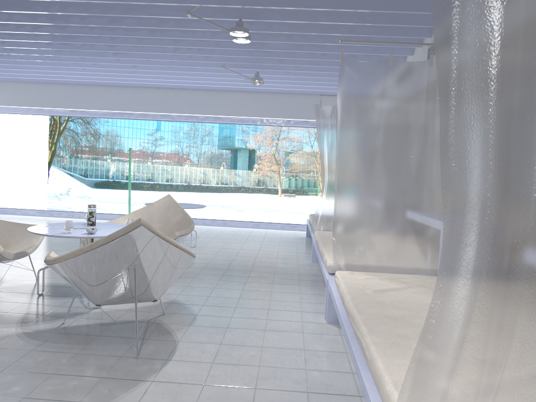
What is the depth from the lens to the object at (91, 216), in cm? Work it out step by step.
Opposite edges: (91, 204), (91, 226)
Real size across the view ≈ 17.6 cm
Apparent size = 226 - 204 = 22 px
Focal length ≈ 460 px
Distance from the camera = focal length × real size / apparent size = 460 × 17.6 / 22 = 368.0 cm
